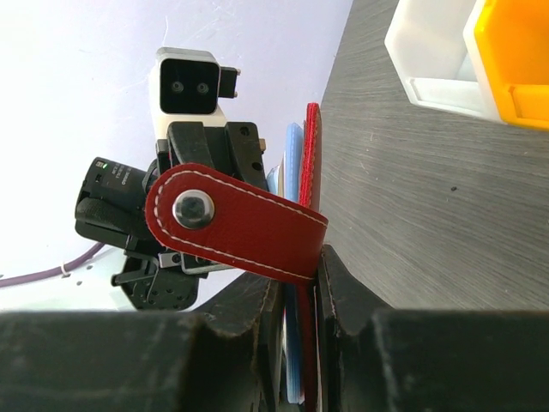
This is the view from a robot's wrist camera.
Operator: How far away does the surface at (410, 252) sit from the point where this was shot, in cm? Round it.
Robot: ~34cm
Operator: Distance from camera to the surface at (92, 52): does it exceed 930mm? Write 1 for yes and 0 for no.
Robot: 0
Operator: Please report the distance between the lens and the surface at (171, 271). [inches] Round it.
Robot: ~14in
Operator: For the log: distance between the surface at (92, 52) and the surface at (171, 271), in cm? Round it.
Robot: ~50cm
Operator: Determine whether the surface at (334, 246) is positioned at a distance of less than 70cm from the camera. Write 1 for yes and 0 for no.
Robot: 1
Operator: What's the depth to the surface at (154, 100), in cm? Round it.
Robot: ~28cm
